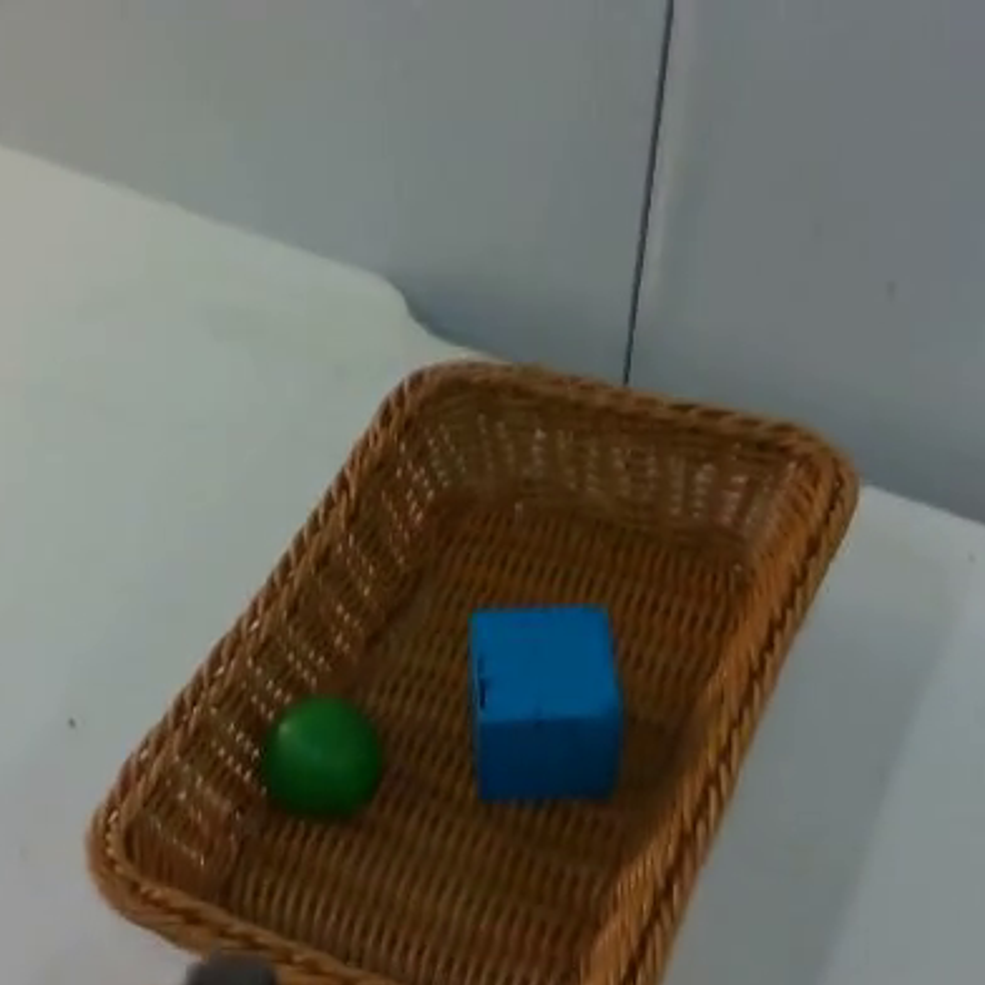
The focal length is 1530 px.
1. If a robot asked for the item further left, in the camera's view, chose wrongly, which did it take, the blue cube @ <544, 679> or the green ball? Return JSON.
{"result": "the blue cube"}
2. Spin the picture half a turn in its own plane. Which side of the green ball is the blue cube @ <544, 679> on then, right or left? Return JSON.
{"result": "left"}
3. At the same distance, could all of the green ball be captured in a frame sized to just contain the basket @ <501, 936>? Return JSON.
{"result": "yes"}
